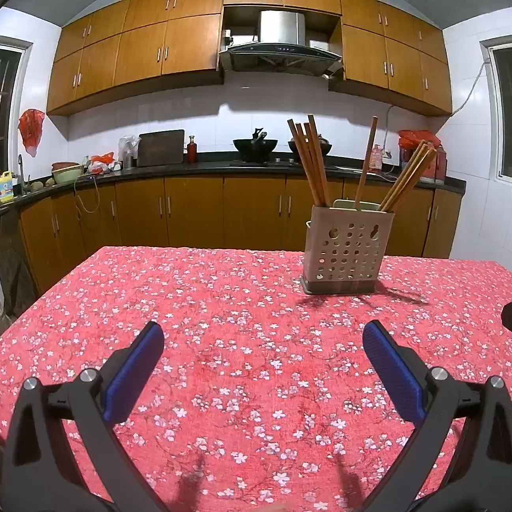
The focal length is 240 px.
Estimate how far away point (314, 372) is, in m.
0.237
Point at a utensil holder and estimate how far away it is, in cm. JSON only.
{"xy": [347, 240], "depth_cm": 34.9}
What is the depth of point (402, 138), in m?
1.774
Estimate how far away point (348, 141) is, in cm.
185.8
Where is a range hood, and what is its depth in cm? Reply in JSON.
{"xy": [281, 50], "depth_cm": 118.8}
